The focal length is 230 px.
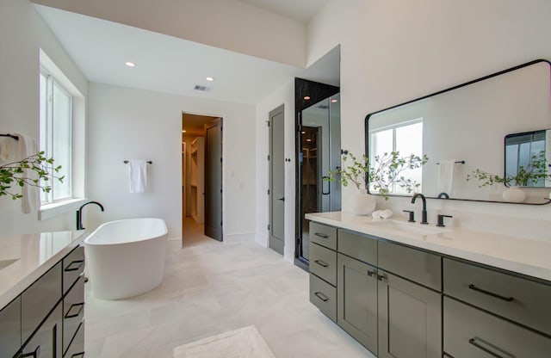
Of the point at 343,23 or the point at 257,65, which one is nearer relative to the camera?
the point at 343,23

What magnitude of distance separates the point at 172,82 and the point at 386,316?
154 inches

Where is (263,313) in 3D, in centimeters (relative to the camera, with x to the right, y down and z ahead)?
(-11, 124, 216)

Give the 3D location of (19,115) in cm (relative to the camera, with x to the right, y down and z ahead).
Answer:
(-199, -49, 183)

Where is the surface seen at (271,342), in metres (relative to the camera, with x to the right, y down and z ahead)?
(-0.03, 1.24, 1.77)

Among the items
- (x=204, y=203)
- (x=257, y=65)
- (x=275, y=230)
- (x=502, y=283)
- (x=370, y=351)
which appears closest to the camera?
(x=502, y=283)

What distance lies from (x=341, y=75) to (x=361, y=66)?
29 centimetres

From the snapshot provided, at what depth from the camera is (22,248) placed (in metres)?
1.11

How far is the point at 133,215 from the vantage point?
3.88m

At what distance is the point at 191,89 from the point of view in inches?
156

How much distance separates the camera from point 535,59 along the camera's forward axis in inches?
48.6

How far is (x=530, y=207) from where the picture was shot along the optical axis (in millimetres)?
1253

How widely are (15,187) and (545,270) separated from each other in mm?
3126

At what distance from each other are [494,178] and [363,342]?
1.32 meters

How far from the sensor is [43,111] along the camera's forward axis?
2.52 m

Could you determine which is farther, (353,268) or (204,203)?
(204,203)

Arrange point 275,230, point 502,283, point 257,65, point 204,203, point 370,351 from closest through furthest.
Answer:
point 502,283
point 370,351
point 257,65
point 275,230
point 204,203

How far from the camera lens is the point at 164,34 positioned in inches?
94.7

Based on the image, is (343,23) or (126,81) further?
(126,81)

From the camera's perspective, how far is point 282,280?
2887mm

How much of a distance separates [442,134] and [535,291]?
110 centimetres

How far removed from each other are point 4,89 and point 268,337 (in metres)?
2.64

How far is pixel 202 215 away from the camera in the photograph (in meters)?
6.37
